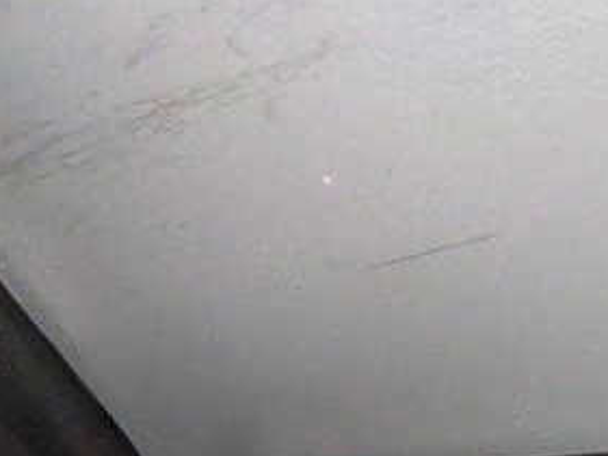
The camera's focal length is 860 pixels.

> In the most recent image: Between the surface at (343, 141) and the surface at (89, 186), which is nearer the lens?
The surface at (343, 141)
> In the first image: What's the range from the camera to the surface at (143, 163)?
Approximately 772 millimetres
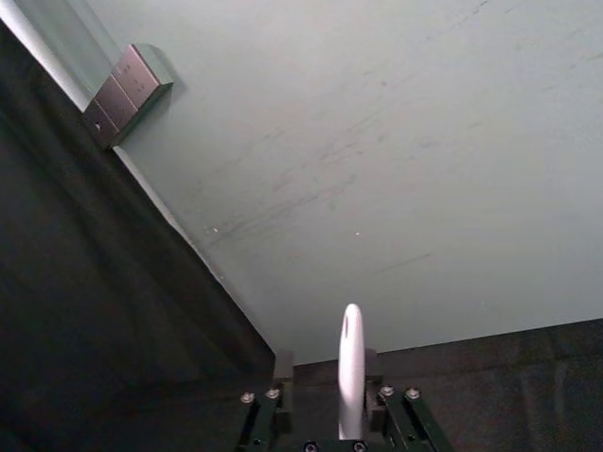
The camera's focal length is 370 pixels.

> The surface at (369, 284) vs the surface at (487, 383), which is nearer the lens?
The surface at (487, 383)
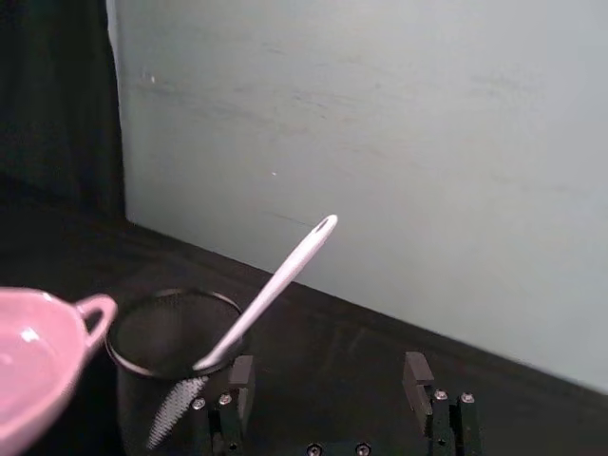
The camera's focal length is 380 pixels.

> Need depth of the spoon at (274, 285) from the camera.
Approximately 236 millimetres
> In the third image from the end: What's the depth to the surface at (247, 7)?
Approximately 659 millimetres
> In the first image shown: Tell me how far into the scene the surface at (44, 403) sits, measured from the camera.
Approximately 938 millimetres
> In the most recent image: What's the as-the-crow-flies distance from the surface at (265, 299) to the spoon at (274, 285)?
Approximately 11 millimetres
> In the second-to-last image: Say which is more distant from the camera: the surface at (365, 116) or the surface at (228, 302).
The surface at (228, 302)
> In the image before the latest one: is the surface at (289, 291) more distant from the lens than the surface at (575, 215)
Yes
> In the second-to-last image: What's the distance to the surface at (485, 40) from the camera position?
Approximately 499 millimetres
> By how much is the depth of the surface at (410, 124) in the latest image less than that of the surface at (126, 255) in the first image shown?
178 millimetres
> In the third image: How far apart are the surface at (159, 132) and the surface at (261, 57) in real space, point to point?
Approximately 317 millimetres
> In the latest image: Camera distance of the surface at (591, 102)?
Approximately 563 millimetres
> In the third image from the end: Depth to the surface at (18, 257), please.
Approximately 901 millimetres
